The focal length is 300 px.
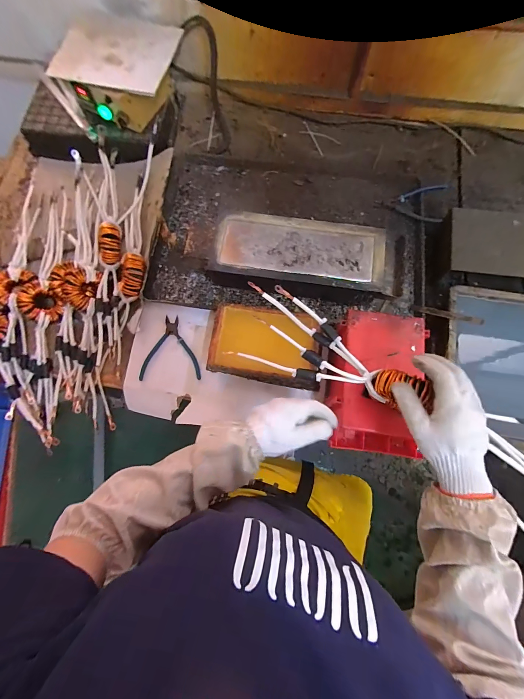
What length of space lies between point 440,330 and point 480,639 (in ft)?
1.60

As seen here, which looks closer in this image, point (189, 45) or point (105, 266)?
point (105, 266)

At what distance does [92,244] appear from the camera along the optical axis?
0.65m

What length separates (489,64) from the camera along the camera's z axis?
2.289 feet

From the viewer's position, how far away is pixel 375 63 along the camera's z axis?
27.52 inches

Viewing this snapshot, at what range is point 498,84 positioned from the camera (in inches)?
28.47

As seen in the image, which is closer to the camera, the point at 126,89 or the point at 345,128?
the point at 126,89

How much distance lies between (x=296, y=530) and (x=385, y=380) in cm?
23.9

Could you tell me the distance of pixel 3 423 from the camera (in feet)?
2.11

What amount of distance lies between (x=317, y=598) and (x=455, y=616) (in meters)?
0.23

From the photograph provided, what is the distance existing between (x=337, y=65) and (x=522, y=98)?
46.2 cm

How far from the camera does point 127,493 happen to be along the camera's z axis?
0.35 m

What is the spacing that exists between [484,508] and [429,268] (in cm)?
52.4

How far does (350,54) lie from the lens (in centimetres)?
69.5

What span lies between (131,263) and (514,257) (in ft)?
2.51

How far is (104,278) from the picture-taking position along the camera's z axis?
0.63 m

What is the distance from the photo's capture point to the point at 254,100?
785 mm

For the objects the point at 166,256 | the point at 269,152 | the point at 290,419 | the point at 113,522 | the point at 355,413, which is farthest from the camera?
the point at 269,152

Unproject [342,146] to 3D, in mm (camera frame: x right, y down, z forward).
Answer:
(204, -510, 756)

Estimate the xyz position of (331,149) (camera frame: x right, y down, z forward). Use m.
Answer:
(0.174, -0.505, 0.757)

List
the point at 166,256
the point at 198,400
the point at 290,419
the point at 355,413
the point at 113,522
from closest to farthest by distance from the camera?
the point at 113,522, the point at 290,419, the point at 355,413, the point at 198,400, the point at 166,256

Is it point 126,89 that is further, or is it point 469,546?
point 126,89

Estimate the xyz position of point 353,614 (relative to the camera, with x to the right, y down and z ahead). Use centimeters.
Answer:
(6.2, 18.0, 20.4)
